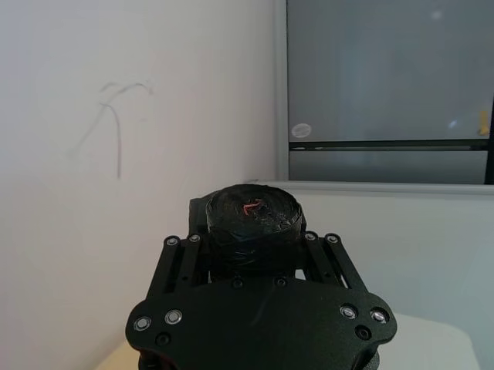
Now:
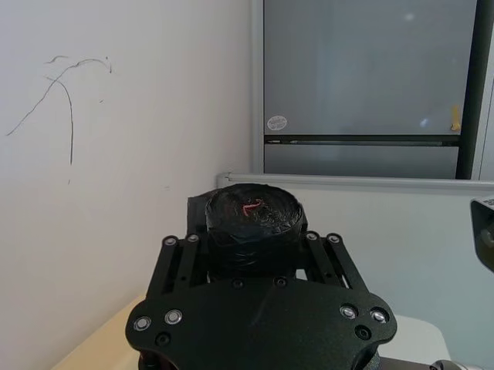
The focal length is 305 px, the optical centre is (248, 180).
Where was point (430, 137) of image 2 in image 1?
[457, 141]
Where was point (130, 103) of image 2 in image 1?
[167, 120]
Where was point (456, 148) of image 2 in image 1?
[485, 152]
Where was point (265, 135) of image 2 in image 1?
[290, 142]
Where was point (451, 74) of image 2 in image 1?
[478, 77]
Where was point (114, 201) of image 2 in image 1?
[154, 209]
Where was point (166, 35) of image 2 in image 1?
[198, 56]
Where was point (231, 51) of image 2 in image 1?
[256, 64]
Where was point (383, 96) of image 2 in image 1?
[407, 102]
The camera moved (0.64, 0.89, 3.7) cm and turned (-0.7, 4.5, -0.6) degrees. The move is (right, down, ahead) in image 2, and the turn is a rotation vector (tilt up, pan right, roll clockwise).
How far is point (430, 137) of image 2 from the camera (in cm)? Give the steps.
In image 1: (457, 141)
Lens distortion: small
Corrected for the turn = (457, 141) rotated by (0.7, -4.5, 0.6) degrees = (424, 141)
Shift in x = 424 - 430 = -6 px, too small to triangulate
Depth: about 93.2 cm
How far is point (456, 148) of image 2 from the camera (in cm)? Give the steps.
In image 1: (485, 152)
Lens distortion: small
Corrected for the turn = (485, 152) rotated by (0.7, -4.5, 0.6) degrees = (449, 152)
Shift in x = 449 - 456 = -7 px, too small to triangulate
Depth: about 91.6 cm
